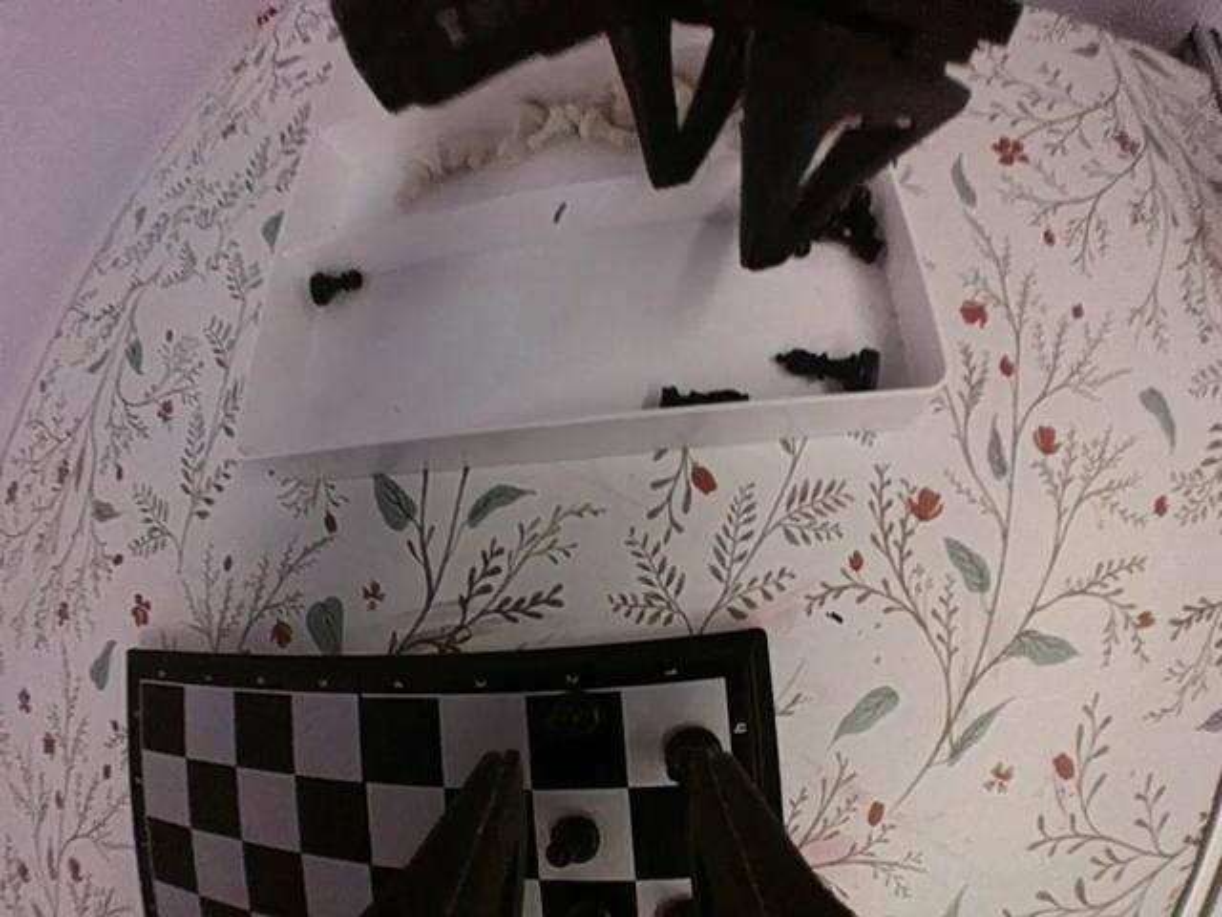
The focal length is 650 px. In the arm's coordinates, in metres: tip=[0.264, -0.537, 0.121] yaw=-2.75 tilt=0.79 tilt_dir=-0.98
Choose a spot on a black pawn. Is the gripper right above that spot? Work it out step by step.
Black pawn: pixel (575, 839)
Spot straight below the gripper: (674, 723)
Offset right in the image: about -0.031 m
Offset up in the image: about -0.038 m
Image right, in the arm's axes = (cos(yaw), sin(yaw)) = (cos(-2.75), sin(-2.75)) = (-0.924, -0.382)
Image up, in the arm's axes = (-sin(yaw), cos(yaw)) = (0.382, -0.924)
Move = offset right * image right + offset up * image up = -0.031 * (-0.924, -0.382) + (-0.038) * (0.382, -0.924) = (0.014, 0.047) m
Goal = tip + move = (0.264, -0.537) + (0.014, 0.047) = (0.278, -0.490) m
Length of the move = sqrt(0.014^2 + 0.047^2) = 0.049 m
Lined up (within 0.02 m)? 0.049 >= 0.02, so no
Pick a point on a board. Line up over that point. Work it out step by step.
Board: pixel (294, 778)
Spot straight below the gripper: (674, 723)
Offset right in the image: about -0.142 m
Offset up in the image: about -0.031 m
Image right, in the arm's axes = (cos(yaw), sin(yaw)) = (cos(-2.75), sin(-2.75)) = (-0.924, -0.382)
Image up, in the arm's axes = (-sin(yaw), cos(yaw)) = (0.382, -0.924)
Move = offset right * image right + offset up * image up = -0.142 * (-0.924, -0.382) + (-0.031) * (0.382, -0.924) = (0.119, 0.083) m
Goal = tip + move = (0.264, -0.537) + (0.119, 0.083) = (0.383, -0.454) m
Length of the move = sqrt(0.119^2 + 0.083^2) = 0.145 m
Already lined up (within 0.02 m)? 0.145 >= 0.02, so no
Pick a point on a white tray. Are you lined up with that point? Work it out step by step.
White tray: pixel (545, 291)
Spot straight below the gripper: (674, 723)
Offset right in the image: about -0.049 m
Offset up in the image: about 0.166 m
Image right, in the arm's axes = (cos(yaw), sin(yaw)) = (cos(-2.75), sin(-2.75)) = (-0.924, -0.382)
Image up, in the arm's axes = (-sin(yaw), cos(yaw)) = (0.382, -0.924)
Move = offset right * image right + offset up * image up = -0.049 * (-0.924, -0.382) + 0.166 * (0.382, -0.924) = (0.109, -0.135) m
Goal = tip + move = (0.264, -0.537) + (0.109, -0.135) = (0.373, -0.672) m
Length of the move = sqrt(0.109^2 + (-0.135)^2) = 0.174 m
Lined up (within 0.02 m)? 0.174 >= 0.02, so no
